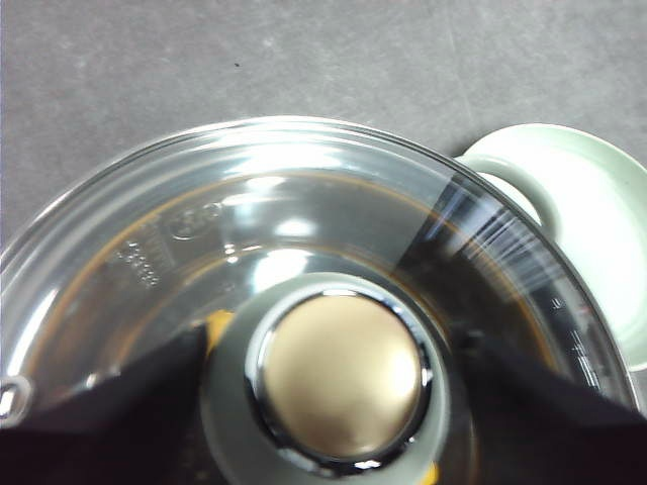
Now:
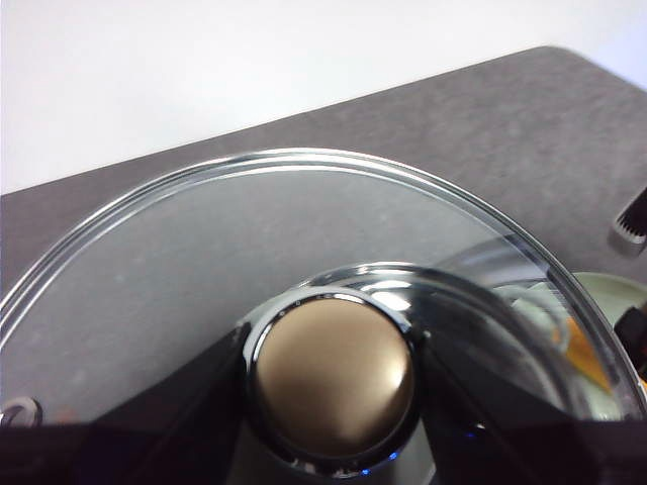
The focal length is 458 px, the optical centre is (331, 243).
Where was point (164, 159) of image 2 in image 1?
out of view
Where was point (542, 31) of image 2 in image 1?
out of view
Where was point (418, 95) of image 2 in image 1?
out of view
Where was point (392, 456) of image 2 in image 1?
moved
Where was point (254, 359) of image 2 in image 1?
moved
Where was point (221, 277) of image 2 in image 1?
out of view
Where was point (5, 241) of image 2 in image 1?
out of view
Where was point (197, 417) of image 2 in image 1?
on the gripper
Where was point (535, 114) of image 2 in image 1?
out of view
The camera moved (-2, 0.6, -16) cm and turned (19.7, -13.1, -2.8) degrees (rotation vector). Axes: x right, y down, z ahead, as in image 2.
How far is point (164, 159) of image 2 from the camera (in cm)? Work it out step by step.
Match in image 1: out of view, so can't triangulate
Depth ~ 72.5 cm
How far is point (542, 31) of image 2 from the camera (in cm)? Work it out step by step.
Match in image 1: out of view, so can't triangulate
Depth ~ 93.9 cm
